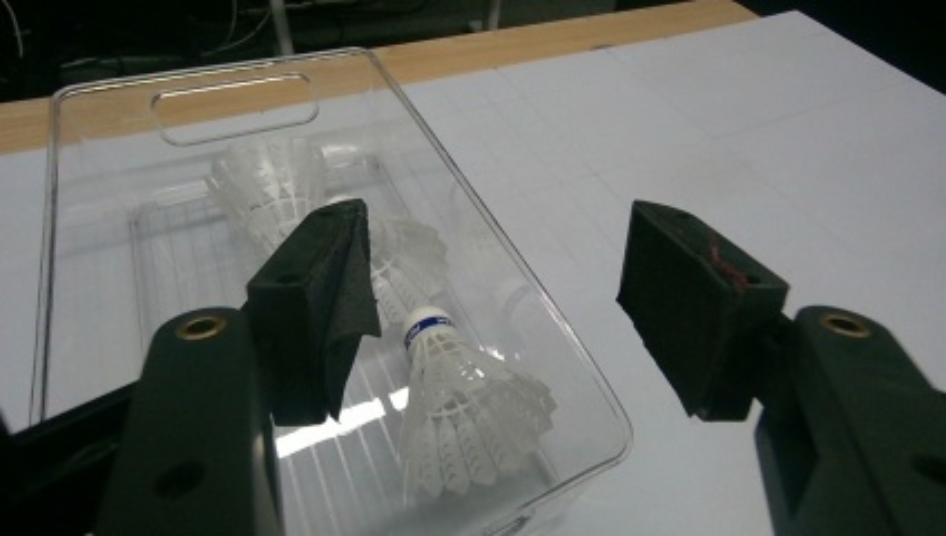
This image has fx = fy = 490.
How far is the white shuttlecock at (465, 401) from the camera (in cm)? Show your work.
True size ≈ 5.6 cm
Endpoints: (408, 399), (553, 405)
Apparent size = √((553 − 408)² + (405 − 399)²) = 145 px
Depth = focal length × true size ÷ apparent size = 490 × 5.6 ÷ 145 = 18.9 cm
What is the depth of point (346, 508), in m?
0.196
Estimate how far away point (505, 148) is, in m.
0.355
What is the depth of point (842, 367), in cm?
6.5
